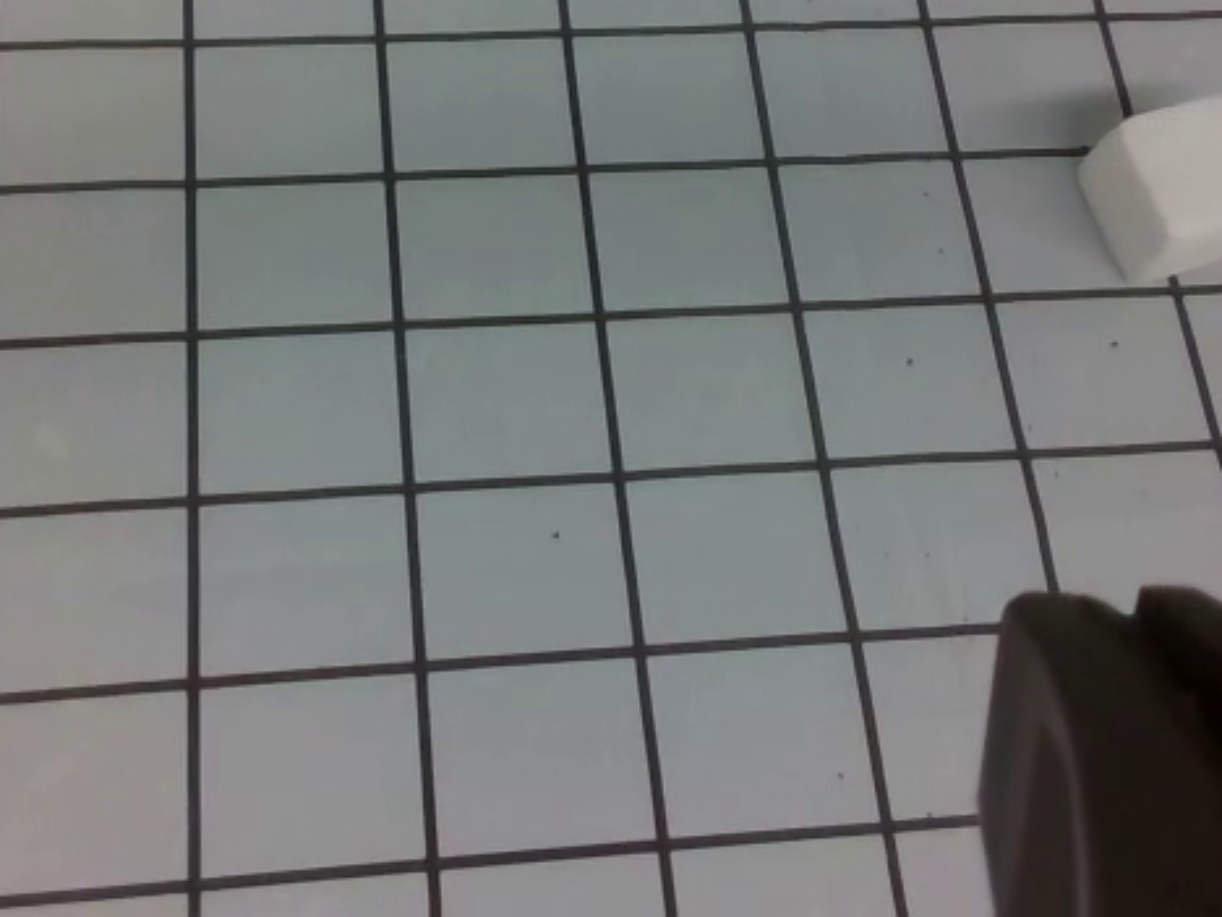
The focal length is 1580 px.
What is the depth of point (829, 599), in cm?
39.0
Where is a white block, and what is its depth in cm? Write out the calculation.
Position in the image: (1189, 186)
Endpoints: (1146, 113), (1220, 260)
Size in the image = √((1220 − 1146)² + (260 − 113)²) = 165 px
True size ≈ 4.5 cm
Depth = focal length × true size ÷ size in the image = 1580 × 4.5 ÷ 165 = 43.1 cm
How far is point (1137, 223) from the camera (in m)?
0.430
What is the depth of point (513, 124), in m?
0.442
